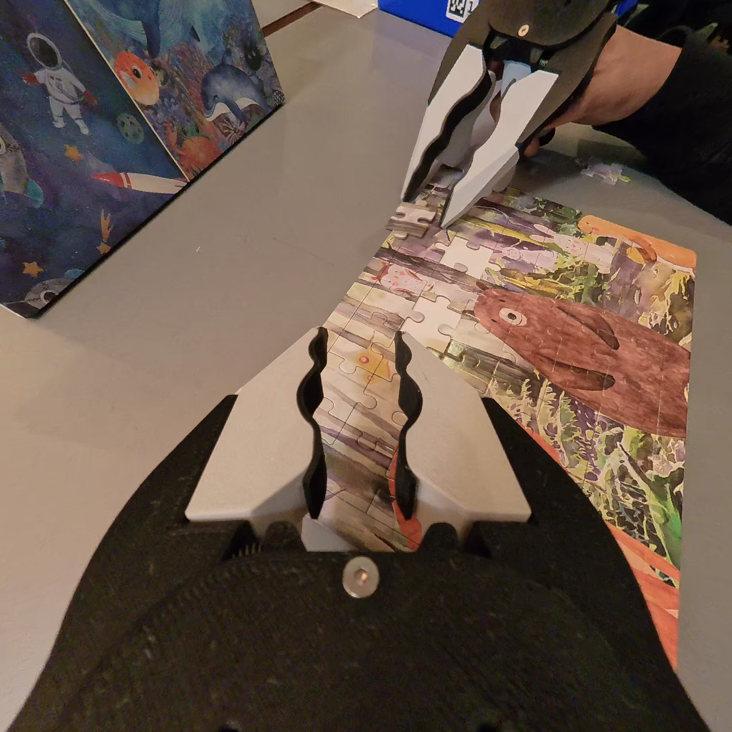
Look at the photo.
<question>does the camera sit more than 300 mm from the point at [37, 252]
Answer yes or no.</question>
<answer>no</answer>
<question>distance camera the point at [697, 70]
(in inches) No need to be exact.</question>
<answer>9 in</answer>
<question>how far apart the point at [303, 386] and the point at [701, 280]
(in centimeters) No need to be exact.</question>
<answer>31 cm</answer>
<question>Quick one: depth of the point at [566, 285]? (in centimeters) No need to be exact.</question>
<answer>22 cm</answer>
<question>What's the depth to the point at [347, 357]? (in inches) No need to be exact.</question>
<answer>7 in</answer>
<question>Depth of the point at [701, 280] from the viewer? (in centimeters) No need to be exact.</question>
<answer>23 cm</answer>
